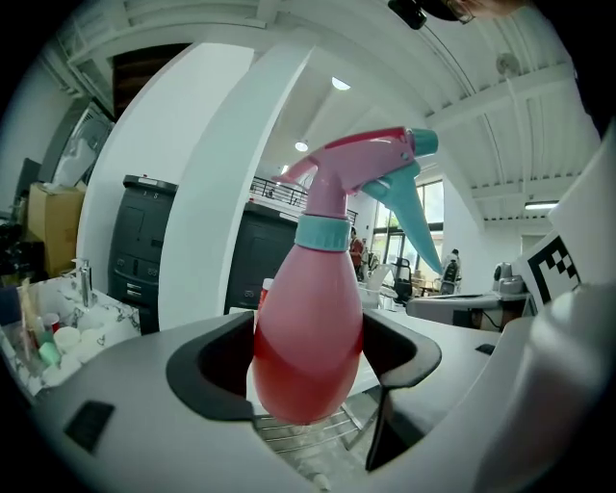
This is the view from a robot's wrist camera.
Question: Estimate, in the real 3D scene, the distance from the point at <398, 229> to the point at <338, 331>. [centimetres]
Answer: 681.0 centimetres

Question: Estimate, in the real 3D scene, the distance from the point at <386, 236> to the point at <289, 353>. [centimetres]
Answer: 703.6 centimetres

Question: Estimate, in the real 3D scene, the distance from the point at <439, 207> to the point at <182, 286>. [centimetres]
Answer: 649.3 centimetres

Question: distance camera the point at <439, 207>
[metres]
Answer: 4.126 metres

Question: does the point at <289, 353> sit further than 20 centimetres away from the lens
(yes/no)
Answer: No

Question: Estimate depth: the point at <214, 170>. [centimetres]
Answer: 40.5 centimetres

